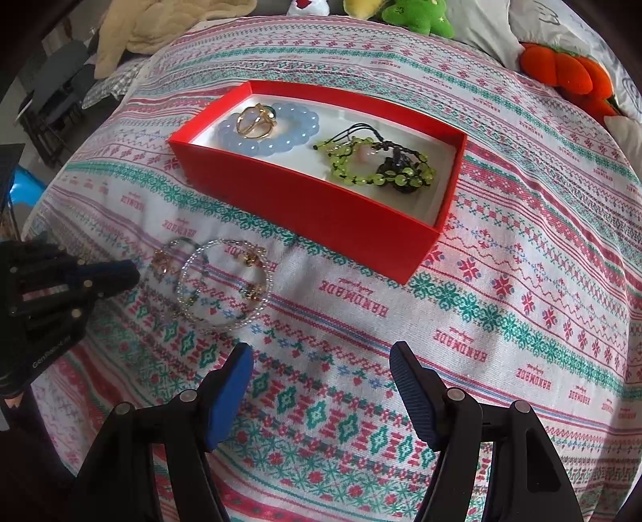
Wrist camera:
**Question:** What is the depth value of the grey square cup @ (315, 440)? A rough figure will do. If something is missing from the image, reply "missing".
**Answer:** missing

**Question:** What distance is there between the spot at (214, 236) and the open red box @ (313, 209)? A rough figure will do. If something is missing from the image, reply "missing".
**Answer:** Around 9 cm

**Question:** Point to a patterned cloth. If something is missing from the image, reply "missing".
**Answer:** (501, 289)

**Question:** Between the spot at (191, 276) and the spot at (347, 372), what's the distance? A rough figure will do.
**Answer:** Around 12 cm

